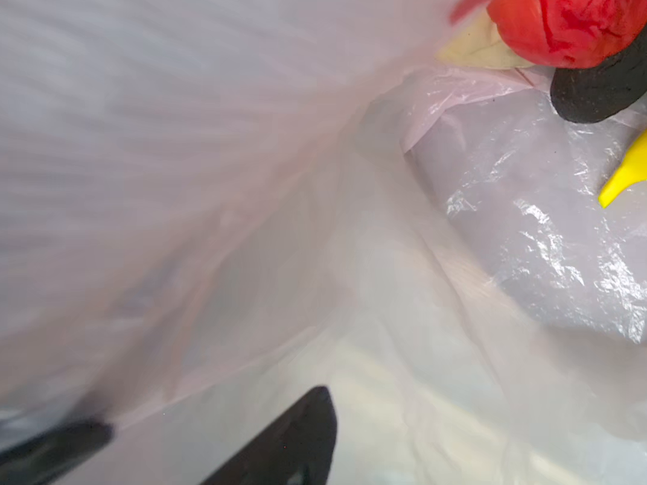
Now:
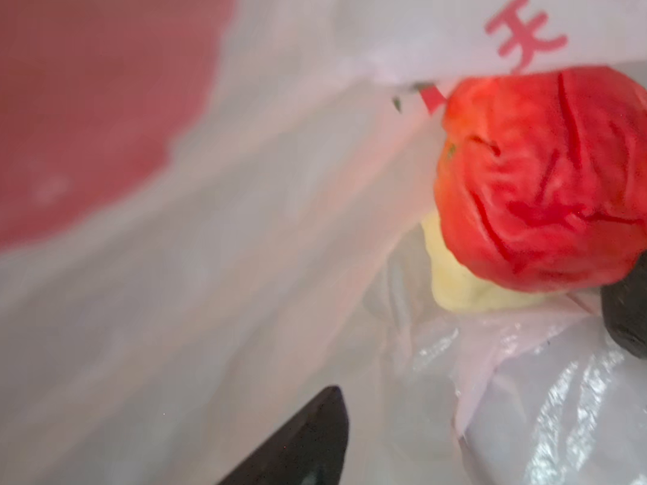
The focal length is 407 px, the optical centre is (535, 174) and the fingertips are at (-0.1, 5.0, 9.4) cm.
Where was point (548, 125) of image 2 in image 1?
out of view
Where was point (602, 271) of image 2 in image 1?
[589, 61]
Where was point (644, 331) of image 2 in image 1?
[581, 101]
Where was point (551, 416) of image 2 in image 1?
[486, 147]
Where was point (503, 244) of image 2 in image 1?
[550, 33]
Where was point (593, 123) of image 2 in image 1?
out of view
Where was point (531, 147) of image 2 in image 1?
out of view
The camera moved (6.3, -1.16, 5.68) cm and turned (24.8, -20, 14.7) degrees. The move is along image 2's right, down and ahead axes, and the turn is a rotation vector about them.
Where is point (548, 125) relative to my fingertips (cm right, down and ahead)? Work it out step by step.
Same point in image 1: out of view, so can't triangulate
Depth by eye ≈ 10.0 cm
Right of the camera = (x − centre x) × depth ÷ focal length = (548 − 535) × 10.0 ÷ 407 = 0.3 cm
Down from the camera = (y − centre y) × depth ÷ focal length = (125 − 174) × 10.0 ÷ 407 = -1.2 cm
Offset = (right, down, depth) − fingertips = (0.3, -1.2, 10.0) − (-0.1, 5.0, 9.4) = (0.4, -6.2, 0.6) cm
Would closing now pinch that exact spot? no
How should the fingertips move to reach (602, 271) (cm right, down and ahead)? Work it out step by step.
Same point in image 1: (589, 61)
Lens distortion: small
Without the rotation = (589, 61) rotated by (-24.8, 20, -14.7) degrees = (733, 208)
Shift in x = 733 − 602 = 131 px
Pixels from centre = 733 − 535 = 198 px
Depth = (focal length × move right − pixels from centre × move ahead) ÷ shift = (407 × 6.3 − 198 × 5.68) ÷ 131 = (2564.1 − 1124.64) ÷ 131 = 1439.46 ÷ 131 = 11.0 cm
Right of the camera ≈ 1.8 cm
Down from the camera ≈ 2.4 cm
Offset = (right, down, depth) − fingertips = (1.8, 2.4, 11.0) − (-0.1, 5.0, 9.4) = (1.9, -2.6, 1.6) cm
Would closing now pinch that exact spot? no
